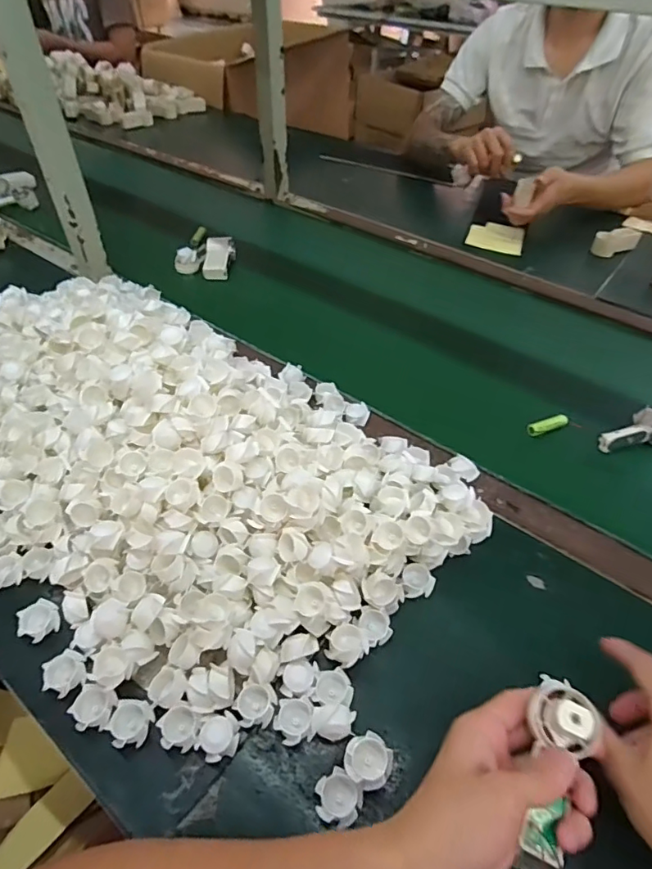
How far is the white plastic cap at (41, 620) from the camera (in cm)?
42.7
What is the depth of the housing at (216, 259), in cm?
84.5
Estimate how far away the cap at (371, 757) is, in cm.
35.7
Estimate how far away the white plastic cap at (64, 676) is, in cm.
39.7
